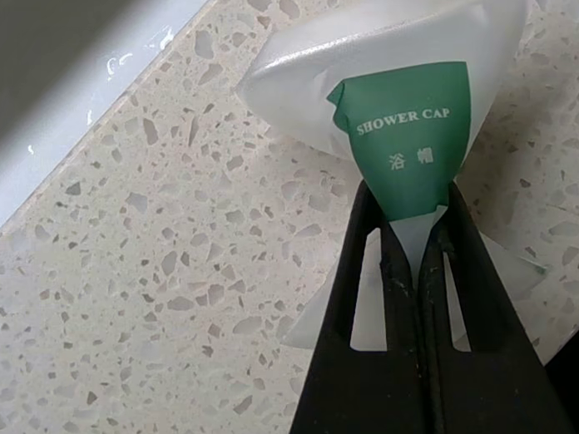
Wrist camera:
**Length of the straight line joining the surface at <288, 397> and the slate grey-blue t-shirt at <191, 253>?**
not visible

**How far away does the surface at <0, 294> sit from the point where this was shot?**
147 mm

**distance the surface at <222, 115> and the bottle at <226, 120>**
can't see any bottle

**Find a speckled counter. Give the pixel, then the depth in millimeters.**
<120, 278>, 144 mm

